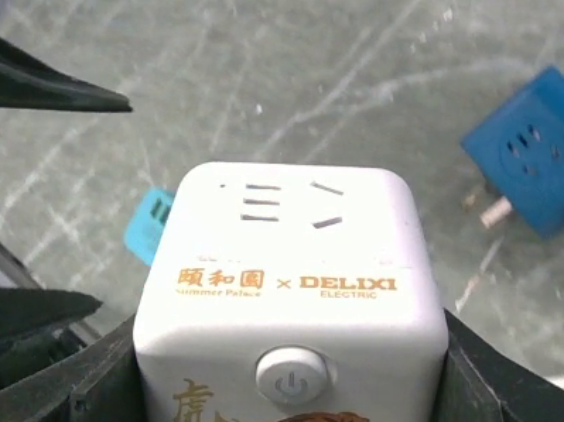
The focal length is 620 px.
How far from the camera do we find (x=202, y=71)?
473mm

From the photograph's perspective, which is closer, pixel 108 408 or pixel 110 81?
pixel 108 408

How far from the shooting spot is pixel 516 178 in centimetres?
29.2

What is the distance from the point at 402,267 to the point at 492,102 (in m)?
0.279

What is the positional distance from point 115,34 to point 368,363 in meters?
0.477

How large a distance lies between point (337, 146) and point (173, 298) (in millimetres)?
312

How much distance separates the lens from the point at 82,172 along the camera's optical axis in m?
0.519

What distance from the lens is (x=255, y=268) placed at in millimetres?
113

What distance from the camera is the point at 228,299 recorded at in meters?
0.107

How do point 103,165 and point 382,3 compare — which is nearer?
point 382,3

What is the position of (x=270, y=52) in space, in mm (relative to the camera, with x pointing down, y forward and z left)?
(-113, 446, 7)

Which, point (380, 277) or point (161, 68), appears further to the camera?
point (161, 68)

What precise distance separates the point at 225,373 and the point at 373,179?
0.191 feet

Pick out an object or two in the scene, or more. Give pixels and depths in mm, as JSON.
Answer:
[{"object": "white socket cube", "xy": [287, 299], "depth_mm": 107}, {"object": "blue cube plug", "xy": [544, 148], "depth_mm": 288}]

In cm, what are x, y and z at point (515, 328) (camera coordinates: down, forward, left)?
(6.6, 33.6, -13.2)

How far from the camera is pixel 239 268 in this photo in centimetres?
11.3

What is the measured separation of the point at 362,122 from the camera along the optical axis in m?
0.402

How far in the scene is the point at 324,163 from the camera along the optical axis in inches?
16.20
